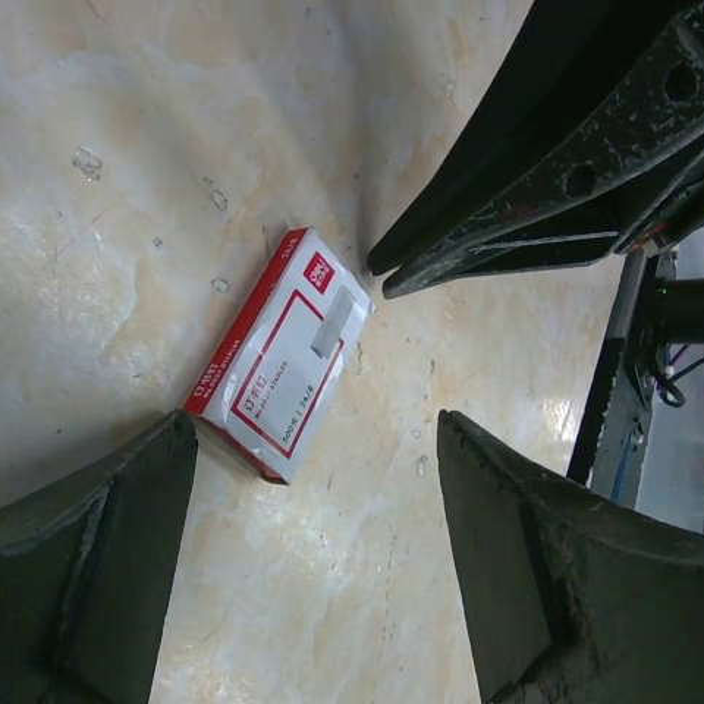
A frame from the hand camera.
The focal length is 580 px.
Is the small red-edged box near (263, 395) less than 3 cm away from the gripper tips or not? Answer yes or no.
Yes.
